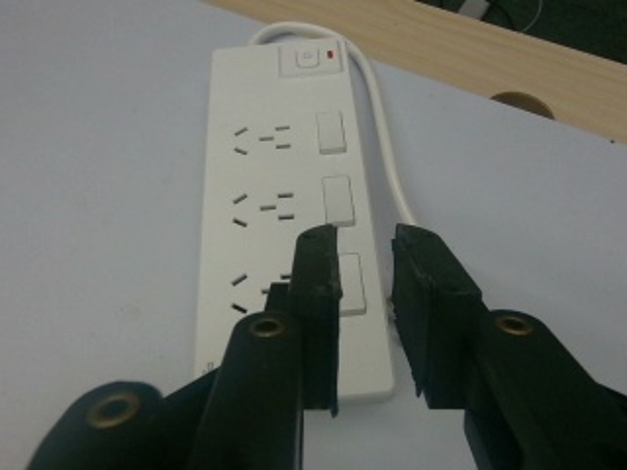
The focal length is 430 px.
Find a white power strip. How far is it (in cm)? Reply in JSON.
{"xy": [285, 181], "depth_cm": 22.2}
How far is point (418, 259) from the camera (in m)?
0.085
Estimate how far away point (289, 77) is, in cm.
25.5
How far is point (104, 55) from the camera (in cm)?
31.0
